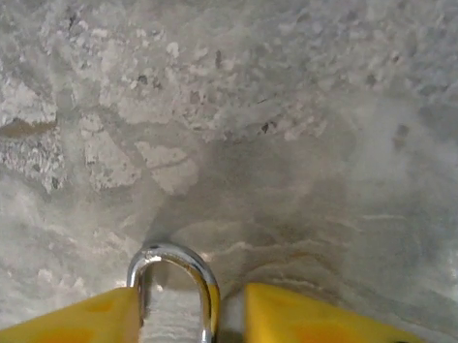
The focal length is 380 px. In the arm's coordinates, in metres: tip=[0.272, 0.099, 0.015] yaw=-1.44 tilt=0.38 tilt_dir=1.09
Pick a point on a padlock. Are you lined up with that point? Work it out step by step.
Padlock: pixel (210, 316)
Spot straight below the gripper: (195, 299)
Offset right in the image ≈ 0.003 m
Offset up in the image ≈ -0.004 m
Image right, in the arm's axes = (cos(yaw), sin(yaw)) = (cos(-1.44), sin(-1.44)) = (0.130, -0.991)
Image up, in the arm's axes = (-sin(yaw), cos(yaw)) = (0.991, 0.130)
Move = offset right × image right + offset up × image up = 0.003 × (0.130, -0.991) + (-0.004) × (0.991, 0.130) = (-0.004, -0.003) m
Target = tip + move = (0.272, 0.099) + (-0.004, -0.003) = (0.268, 0.096) m
Distance to move = √((-0.004)² + (-0.003)²) = 0.005 m
Lined up (within 0.02 m)? 0.005 < 0.02, so yes
